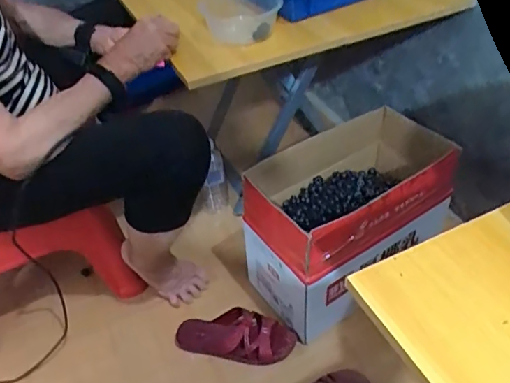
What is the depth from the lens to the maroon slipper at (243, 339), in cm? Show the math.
Opposite edges: (182, 322), (295, 346)
True size across the view ≈ 23.1 cm
Size in pixels = √((295 − 182)² + (346 − 322)²) = 116 px
Focal length ≈ 470 px
Depth = focal length × true size ÷ size in pixels = 470 × 23.1 ÷ 116 = 93.6 cm
